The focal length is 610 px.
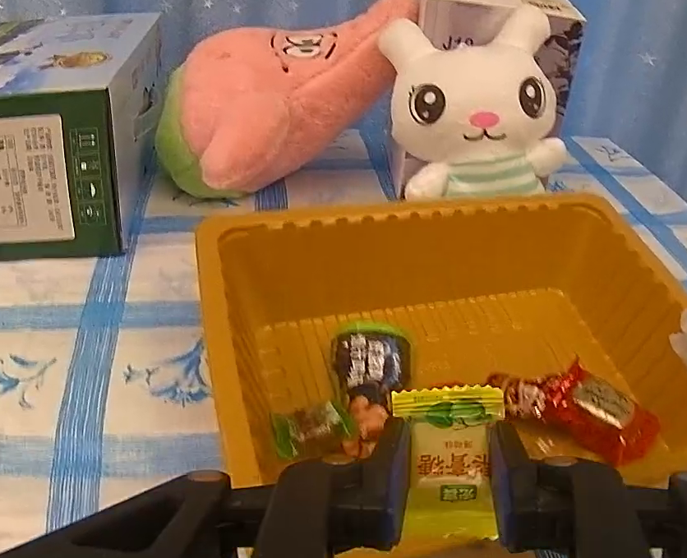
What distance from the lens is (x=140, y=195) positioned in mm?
496

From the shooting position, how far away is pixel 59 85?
365 millimetres

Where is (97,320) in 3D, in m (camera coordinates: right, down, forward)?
(-0.161, 0.026, 0.376)

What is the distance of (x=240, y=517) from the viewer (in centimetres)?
9.1

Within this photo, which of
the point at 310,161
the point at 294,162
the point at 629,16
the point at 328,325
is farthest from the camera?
the point at 629,16

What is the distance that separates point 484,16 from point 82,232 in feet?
1.121

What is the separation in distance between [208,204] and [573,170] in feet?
1.250

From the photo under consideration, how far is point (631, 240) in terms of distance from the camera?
36.5cm

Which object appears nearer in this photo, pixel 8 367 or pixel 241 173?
pixel 8 367

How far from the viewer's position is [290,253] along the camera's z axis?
0.356 metres

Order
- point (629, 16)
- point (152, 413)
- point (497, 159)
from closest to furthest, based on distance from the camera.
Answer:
point (152, 413), point (497, 159), point (629, 16)

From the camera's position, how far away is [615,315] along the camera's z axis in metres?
0.369

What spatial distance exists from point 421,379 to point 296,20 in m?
0.519

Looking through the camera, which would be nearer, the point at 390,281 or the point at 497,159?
the point at 390,281

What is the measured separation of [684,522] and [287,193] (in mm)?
479

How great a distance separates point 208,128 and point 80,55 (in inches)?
4.85

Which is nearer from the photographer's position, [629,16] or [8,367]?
[8,367]

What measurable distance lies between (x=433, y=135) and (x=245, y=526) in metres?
0.366

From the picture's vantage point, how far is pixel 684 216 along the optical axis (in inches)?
21.80

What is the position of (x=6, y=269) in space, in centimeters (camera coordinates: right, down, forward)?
(-25.5, -0.8, 41.0)

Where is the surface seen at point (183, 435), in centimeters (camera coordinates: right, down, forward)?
(-8.7, 8.1, 31.1)

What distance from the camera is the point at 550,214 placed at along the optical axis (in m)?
0.389

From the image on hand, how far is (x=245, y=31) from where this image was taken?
0.488 metres
